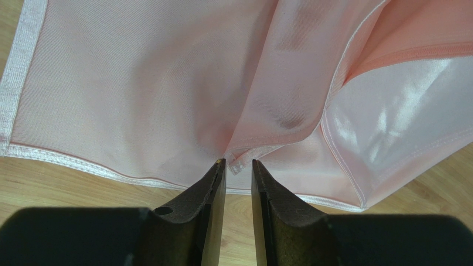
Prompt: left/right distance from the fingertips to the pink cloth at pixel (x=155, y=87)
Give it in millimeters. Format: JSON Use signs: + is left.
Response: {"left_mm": 49}

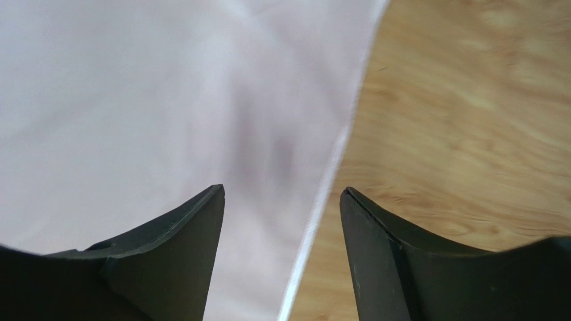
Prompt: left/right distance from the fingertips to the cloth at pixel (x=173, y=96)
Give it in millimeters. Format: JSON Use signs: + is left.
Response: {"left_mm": 72}

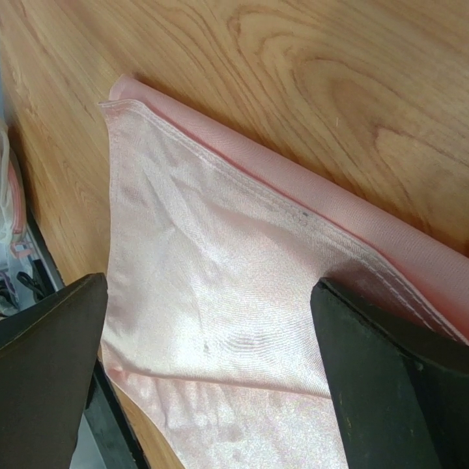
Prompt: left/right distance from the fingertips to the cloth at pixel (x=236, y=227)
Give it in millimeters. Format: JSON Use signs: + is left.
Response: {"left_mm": -11}

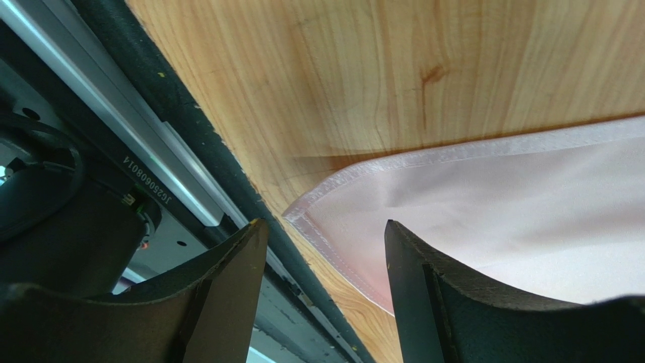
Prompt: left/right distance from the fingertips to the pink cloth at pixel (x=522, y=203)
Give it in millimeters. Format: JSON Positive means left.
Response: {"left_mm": -88}

